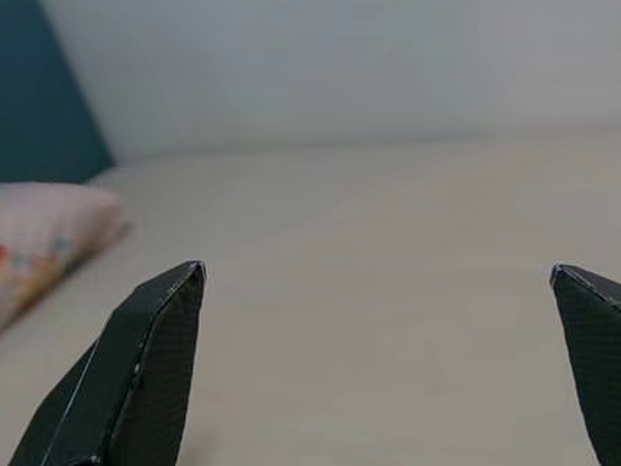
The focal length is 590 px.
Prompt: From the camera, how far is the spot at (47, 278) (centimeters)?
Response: ~87.3 cm.

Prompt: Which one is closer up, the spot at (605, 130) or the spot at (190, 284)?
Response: The spot at (190, 284).

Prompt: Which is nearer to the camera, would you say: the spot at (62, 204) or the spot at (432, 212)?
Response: The spot at (432, 212).

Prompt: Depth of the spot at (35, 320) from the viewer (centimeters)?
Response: ~83.1 cm.

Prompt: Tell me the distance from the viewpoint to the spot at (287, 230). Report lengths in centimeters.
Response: ~82.0 cm.

